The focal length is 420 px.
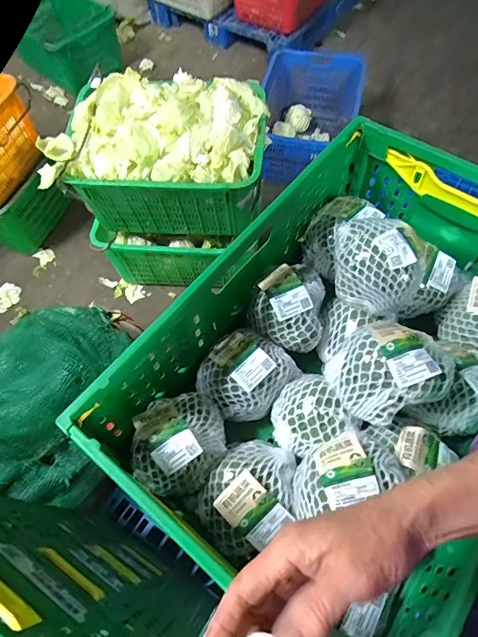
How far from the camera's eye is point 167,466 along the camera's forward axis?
1.638 ft

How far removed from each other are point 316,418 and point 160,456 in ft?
0.655

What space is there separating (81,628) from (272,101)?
2.456 m

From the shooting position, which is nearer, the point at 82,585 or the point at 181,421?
the point at 181,421

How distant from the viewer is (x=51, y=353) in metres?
0.914

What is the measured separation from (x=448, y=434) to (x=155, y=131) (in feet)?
3.634

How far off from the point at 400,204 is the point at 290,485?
19.23 inches

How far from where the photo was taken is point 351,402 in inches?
20.05

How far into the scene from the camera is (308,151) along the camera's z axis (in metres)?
1.775

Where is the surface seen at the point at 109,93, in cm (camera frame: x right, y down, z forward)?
(-40.0, -69.6, 128.8)

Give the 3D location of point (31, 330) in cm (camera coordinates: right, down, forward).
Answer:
(-48.0, 2.9, 96.5)

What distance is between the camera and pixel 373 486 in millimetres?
430

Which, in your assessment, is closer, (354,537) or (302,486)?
(354,537)

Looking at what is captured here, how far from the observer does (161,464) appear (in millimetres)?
500

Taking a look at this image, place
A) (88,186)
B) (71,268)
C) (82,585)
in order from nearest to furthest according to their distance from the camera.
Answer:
1. (82,585)
2. (88,186)
3. (71,268)

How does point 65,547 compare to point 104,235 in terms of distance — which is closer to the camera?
point 65,547

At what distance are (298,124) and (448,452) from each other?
6.565ft

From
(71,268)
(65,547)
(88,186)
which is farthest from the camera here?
(71,268)

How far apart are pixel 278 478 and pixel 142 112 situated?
1.145 m

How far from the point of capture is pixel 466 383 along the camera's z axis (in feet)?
1.760

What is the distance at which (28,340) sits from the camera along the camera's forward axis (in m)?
0.959

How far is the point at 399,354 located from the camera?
1.579ft

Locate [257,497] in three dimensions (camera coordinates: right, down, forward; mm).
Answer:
(21, 208, 484)
